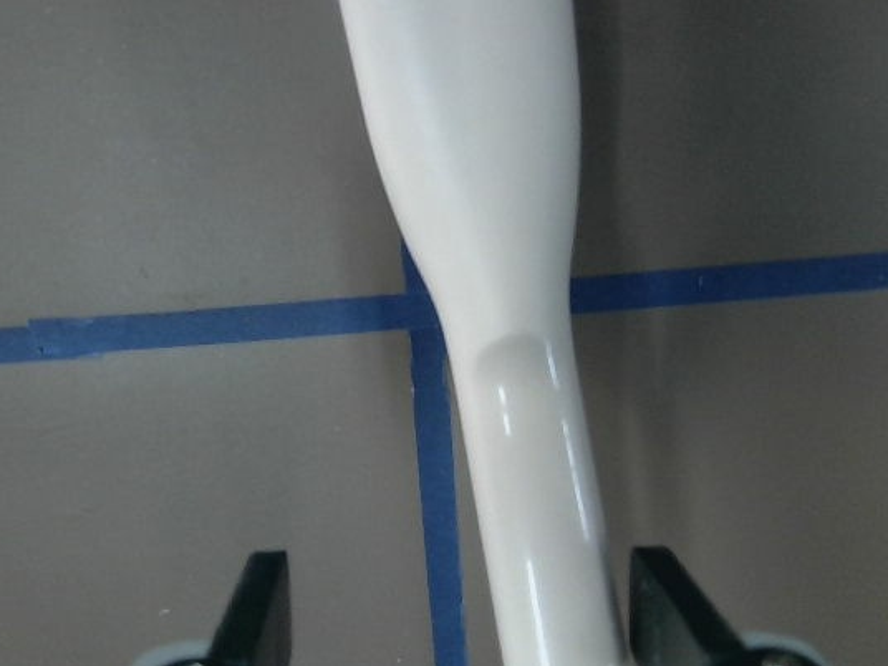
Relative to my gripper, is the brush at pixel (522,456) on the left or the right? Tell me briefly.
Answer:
The answer is right.
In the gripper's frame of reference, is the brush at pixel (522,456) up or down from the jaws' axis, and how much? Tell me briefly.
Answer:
Nudge it 33mm up.
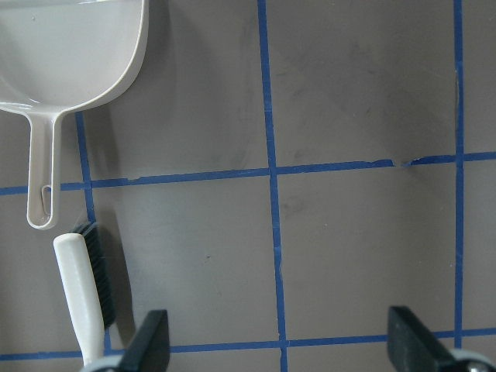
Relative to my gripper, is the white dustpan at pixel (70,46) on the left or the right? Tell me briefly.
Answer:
The answer is left.
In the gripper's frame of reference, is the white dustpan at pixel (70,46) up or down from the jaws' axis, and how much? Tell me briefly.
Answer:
Nudge it 205mm up.
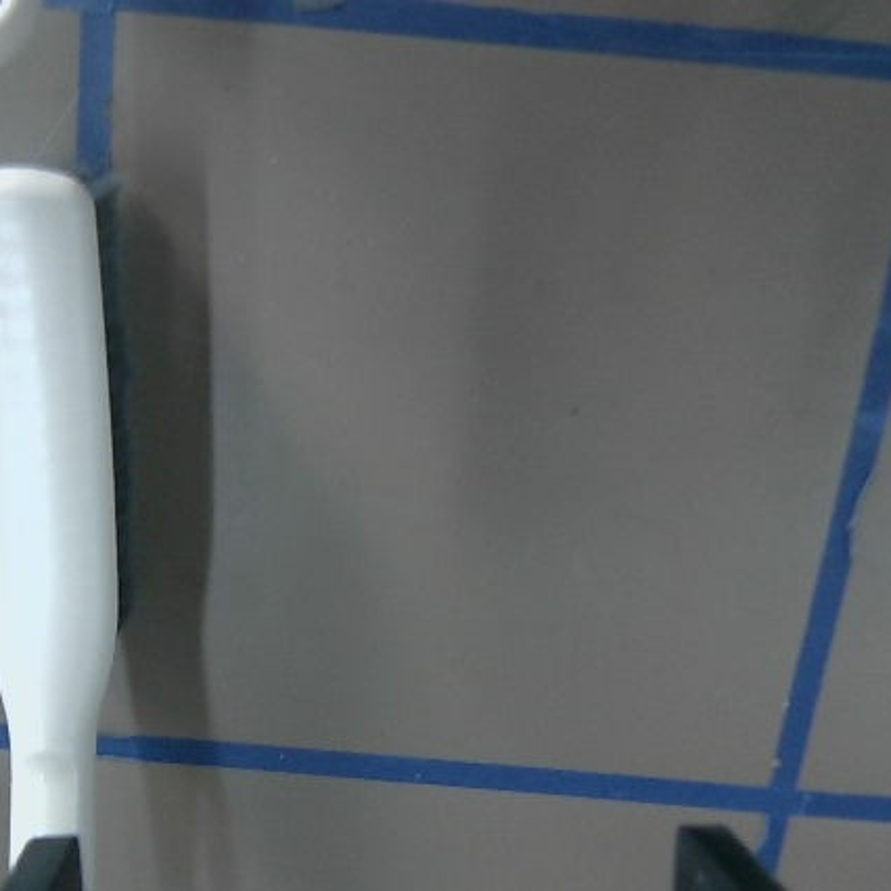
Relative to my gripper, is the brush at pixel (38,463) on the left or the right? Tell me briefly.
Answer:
The answer is left.
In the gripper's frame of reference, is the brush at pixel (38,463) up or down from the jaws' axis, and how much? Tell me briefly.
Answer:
Nudge it 60mm up.
